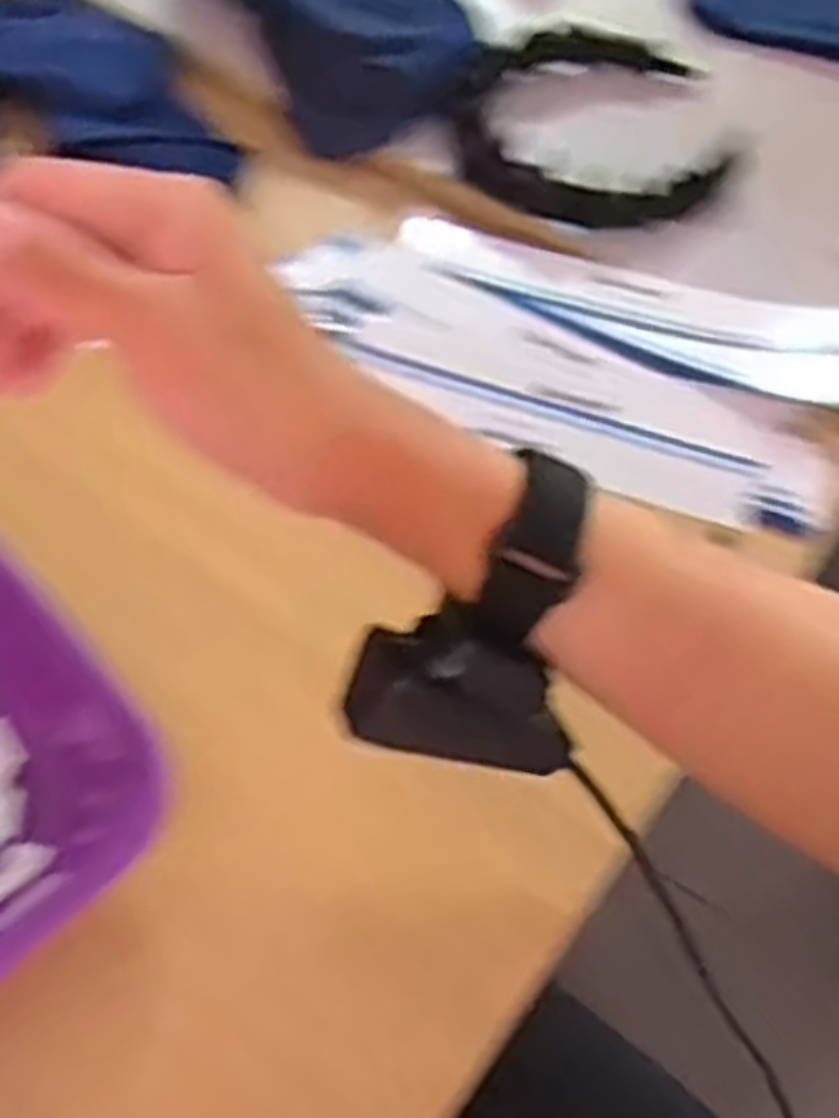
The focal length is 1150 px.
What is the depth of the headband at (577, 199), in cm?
60.3
